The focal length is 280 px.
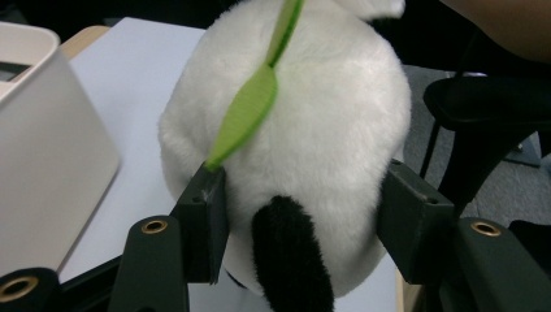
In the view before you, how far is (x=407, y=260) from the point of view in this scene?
75 millimetres

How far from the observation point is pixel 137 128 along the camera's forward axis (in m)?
0.362

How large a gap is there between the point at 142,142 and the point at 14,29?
155 mm

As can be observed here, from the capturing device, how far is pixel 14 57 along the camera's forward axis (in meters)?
0.248

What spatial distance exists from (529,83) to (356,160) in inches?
18.28

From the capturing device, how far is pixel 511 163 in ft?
4.100

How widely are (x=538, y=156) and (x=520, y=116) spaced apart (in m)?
1.259

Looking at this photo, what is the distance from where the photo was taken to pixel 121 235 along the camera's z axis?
0.893 feet

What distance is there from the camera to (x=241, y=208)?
9.1 cm

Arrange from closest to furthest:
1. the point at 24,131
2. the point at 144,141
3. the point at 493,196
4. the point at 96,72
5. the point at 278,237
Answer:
1. the point at 278,237
2. the point at 24,131
3. the point at 144,141
4. the point at 96,72
5. the point at 493,196

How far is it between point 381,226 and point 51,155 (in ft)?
0.803

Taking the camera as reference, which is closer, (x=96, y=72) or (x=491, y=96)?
(x=491, y=96)

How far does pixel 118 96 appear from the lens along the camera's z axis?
1.312 ft

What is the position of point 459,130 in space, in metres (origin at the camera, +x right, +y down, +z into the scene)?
(0.235, -0.033, 0.359)

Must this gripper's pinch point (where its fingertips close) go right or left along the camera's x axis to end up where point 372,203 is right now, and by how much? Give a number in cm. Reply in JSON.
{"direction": "right", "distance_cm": 2.1}

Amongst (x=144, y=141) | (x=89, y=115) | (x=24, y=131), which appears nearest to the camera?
(x=24, y=131)

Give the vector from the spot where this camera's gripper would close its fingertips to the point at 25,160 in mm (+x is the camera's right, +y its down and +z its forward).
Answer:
(-184, -5, 81)

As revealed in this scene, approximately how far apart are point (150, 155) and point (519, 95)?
486 millimetres

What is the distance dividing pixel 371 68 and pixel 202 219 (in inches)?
2.71

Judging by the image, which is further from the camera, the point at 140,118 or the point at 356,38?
the point at 140,118

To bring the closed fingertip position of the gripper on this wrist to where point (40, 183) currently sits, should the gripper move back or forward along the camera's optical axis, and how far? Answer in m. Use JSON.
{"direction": "forward", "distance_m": 0.098}

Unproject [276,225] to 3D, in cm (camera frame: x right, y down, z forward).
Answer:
(0.0, 2.0, 8.1)

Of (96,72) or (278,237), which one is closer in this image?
(278,237)

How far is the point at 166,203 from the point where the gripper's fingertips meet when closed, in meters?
0.225

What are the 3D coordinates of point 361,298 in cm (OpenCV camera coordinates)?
(7.6, 12.5, 24.8)

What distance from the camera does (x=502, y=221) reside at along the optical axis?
1.067m

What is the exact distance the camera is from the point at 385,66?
93 millimetres
